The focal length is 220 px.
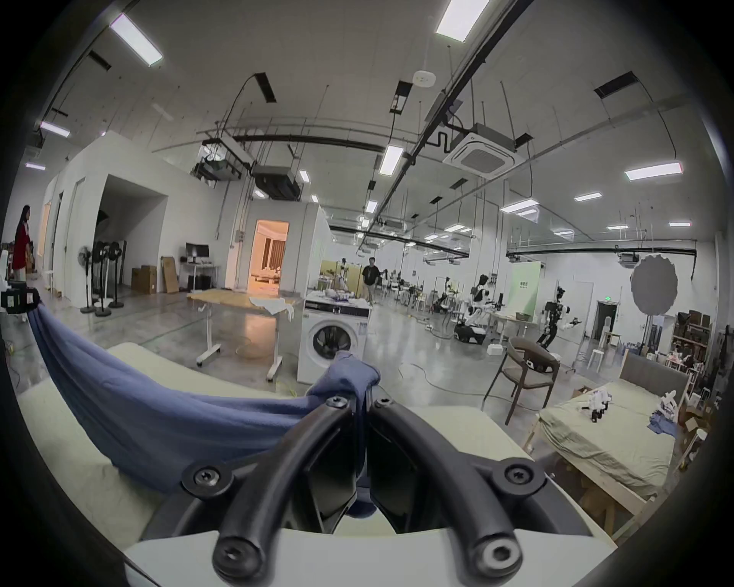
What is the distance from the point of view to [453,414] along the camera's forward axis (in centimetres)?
86.8

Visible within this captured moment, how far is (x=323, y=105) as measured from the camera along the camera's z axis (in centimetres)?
407.1

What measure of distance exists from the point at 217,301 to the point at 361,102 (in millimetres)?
5380

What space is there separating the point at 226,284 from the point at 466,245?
9018 millimetres

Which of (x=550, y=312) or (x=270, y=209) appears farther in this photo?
(x=270, y=209)

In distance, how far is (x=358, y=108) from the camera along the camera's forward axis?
413.2 cm

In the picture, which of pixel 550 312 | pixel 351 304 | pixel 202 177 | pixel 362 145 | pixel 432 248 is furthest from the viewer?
pixel 432 248

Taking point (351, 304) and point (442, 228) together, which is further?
point (442, 228)

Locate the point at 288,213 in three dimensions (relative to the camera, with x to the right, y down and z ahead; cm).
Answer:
(-251.7, -256.7, 633.1)

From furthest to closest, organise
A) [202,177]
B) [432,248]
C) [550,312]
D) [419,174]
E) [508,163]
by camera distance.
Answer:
[432,248] → [419,174] → [202,177] → [550,312] → [508,163]

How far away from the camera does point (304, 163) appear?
735.5 centimetres

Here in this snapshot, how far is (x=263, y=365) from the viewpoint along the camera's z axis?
211.3 centimetres

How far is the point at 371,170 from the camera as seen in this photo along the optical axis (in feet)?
24.527

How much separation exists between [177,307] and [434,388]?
463.7cm

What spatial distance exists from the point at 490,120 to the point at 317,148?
5.566 meters

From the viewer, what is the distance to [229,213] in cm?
539.5

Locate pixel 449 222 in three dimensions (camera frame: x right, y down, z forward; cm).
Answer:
(352.1, -305.9, 851.4)

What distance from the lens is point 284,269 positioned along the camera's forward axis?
21.367 ft

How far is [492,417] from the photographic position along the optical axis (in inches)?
66.48

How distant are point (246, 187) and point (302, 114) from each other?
9.195ft

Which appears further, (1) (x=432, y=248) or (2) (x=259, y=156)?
(1) (x=432, y=248)

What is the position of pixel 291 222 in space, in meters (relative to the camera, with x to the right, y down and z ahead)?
(-2.381, -2.250, 6.389)

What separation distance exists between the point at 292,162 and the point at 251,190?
204.7 cm
